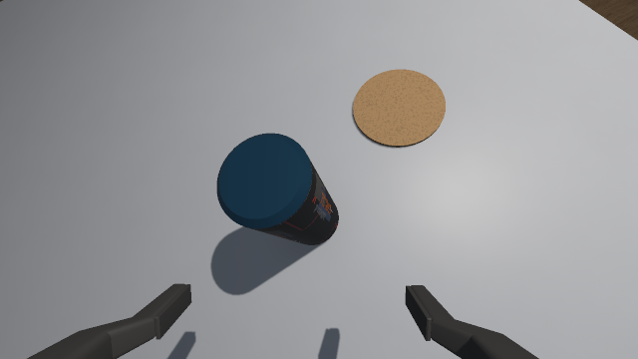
**Question:** Which way, and how far, should the hand shift sideways to be centered on the can (millimetres)?
**Answer:** Left by 11 mm.

**Question:** Would the hand remain short of the coaster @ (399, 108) following a 80 mm forward move along its axis? Write 1 for yes and 0 for no.
**Answer:** 1

**Question:** Say the depth of the can. Answer in millimetres.
**Answer:** ~122 mm.

